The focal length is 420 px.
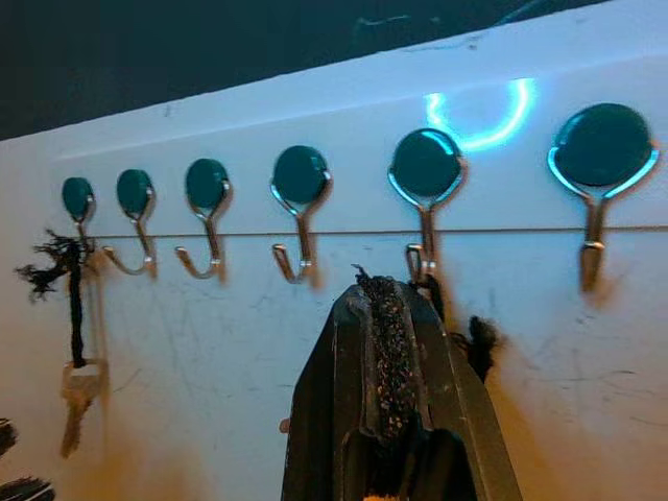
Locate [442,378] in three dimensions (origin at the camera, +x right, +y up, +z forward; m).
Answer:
(0.018, -0.026, 0.075)

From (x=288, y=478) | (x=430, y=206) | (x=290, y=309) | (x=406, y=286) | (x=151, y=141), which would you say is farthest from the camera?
(x=151, y=141)

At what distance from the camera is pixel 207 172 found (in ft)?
0.513

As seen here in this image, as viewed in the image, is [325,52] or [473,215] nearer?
[473,215]

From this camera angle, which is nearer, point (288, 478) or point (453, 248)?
point (288, 478)

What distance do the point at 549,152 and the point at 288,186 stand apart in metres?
0.078

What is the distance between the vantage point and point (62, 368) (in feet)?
0.749

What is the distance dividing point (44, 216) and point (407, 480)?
0.234 metres

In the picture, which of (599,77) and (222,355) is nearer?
(599,77)

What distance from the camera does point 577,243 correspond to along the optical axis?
0.344ft

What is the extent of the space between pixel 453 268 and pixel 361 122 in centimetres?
5.2

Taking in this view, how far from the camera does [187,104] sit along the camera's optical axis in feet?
0.546

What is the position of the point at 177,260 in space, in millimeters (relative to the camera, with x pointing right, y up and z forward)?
(-69, -11, 174)

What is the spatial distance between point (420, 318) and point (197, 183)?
0.353 feet

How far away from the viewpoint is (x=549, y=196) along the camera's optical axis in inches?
4.17

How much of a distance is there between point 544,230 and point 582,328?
0.088 ft

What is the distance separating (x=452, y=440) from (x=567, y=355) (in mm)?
60

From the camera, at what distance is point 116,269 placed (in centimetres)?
19.5

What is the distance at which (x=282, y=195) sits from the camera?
0.463 ft

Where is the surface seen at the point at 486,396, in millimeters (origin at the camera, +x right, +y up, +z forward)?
(26, -29, 75)

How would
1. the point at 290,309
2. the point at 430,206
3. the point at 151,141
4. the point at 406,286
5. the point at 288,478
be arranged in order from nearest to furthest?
the point at 288,478 < the point at 406,286 < the point at 430,206 < the point at 290,309 < the point at 151,141

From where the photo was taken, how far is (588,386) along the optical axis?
0.353 feet

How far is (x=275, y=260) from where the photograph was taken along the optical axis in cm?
15.1
